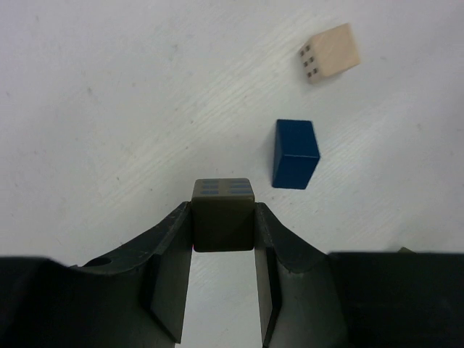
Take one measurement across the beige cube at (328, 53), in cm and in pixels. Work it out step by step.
True size ≈ 3.1 cm
Opposite edges: (321, 33), (336, 75)
Size in the image = √((336 - 321)² + (75 - 33)²) = 45 px
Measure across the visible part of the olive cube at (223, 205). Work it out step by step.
True size ≈ 4.1 cm
Opposite edges: (223, 178), (223, 251)
Size in the image = 251 - 178 = 73 px
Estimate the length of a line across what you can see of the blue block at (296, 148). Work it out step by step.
True size ≈ 5.5 cm
Opposite edges: (294, 188), (299, 120)
Size in the image = √((299 - 294)² + (188 - 120)²) = 68 px
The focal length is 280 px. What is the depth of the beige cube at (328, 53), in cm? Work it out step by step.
Distance = focal length × true size / size in the image = 280 × 3.1 / 45 = 19.3 cm
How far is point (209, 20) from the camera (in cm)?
21.7
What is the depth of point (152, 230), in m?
0.118
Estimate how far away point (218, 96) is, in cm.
22.5
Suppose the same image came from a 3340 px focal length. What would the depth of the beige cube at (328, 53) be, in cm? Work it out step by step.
Distance = focal length × true size / size in the image = 3340 × 3.1 / 45 = 230.1 cm
